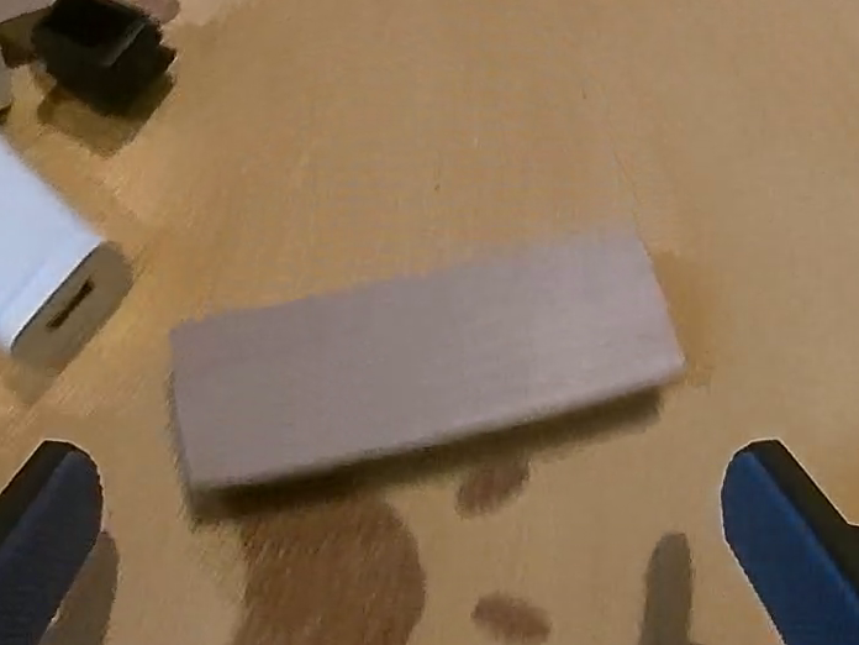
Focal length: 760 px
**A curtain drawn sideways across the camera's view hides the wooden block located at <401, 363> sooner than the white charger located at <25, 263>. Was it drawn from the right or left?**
right

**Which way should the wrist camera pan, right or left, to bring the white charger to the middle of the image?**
left

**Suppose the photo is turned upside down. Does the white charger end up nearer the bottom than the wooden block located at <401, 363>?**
yes

